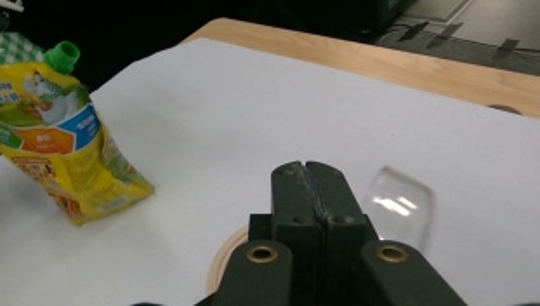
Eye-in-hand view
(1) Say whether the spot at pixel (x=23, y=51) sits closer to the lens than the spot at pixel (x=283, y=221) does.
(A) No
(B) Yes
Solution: (A)
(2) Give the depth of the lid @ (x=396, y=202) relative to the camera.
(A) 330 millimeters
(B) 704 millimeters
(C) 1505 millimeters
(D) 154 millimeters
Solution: (A)
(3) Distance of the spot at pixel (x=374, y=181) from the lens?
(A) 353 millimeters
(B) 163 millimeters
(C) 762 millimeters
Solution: (A)
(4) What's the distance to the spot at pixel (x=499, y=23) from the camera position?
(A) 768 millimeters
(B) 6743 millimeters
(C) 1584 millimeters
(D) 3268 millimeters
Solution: (C)
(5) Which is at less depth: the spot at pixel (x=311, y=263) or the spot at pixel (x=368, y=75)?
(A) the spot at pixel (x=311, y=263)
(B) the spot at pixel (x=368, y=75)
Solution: (A)
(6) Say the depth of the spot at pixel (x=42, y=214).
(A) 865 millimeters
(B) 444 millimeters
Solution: (B)
